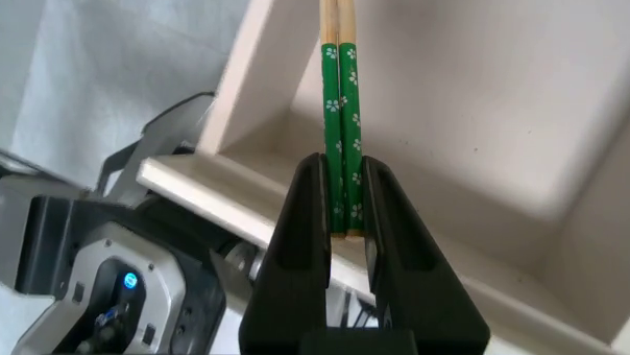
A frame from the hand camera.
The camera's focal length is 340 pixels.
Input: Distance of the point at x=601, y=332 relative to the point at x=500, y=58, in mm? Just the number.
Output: 240
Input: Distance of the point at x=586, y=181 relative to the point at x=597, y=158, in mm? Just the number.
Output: 23
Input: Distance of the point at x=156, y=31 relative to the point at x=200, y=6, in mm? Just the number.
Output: 141
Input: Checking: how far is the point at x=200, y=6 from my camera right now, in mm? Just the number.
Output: 804
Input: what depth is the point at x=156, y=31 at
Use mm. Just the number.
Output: 853
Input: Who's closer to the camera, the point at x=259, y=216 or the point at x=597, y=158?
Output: point at x=259, y=216
